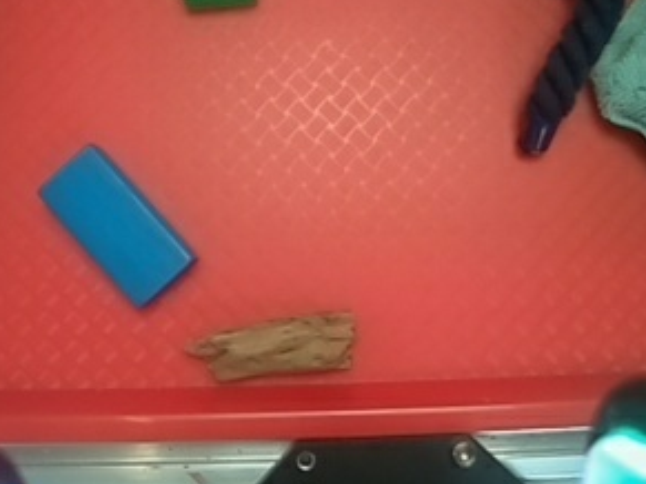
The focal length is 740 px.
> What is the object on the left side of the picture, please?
A blue rectangular block
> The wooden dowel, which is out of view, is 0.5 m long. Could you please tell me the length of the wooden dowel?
0.5 m
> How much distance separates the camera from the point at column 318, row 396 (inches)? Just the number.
11.2
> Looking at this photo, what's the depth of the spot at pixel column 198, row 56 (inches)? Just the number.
11.8
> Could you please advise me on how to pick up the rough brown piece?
Grip it gently across its narrow width, since its rough surface may be crumbly.
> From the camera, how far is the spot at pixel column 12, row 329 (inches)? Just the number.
11.5
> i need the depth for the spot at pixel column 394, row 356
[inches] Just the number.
11.5
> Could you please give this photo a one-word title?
Assortment
